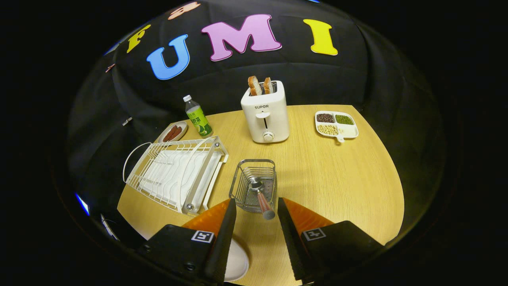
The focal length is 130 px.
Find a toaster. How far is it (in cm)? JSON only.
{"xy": [265, 107], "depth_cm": 30.3}
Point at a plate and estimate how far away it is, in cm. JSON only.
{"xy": [180, 124], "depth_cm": 63.0}
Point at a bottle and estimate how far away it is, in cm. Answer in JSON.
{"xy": [193, 107], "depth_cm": 39.9}
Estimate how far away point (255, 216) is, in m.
0.242
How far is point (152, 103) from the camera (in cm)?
62.6
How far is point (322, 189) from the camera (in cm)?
25.3
